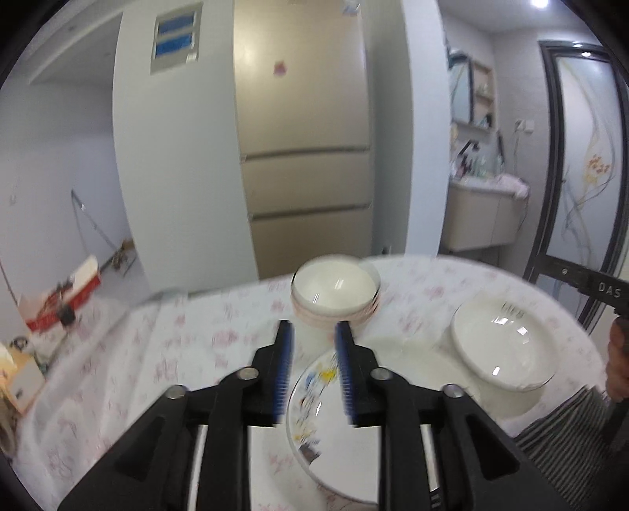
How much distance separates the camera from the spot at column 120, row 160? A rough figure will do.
Around 1.06 m.
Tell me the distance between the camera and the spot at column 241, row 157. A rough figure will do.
Depth: 0.82 m.
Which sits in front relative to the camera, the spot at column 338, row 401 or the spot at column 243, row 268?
Closer: the spot at column 338, row 401
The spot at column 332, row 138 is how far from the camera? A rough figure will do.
Roughly 0.84 m from the viewpoint.
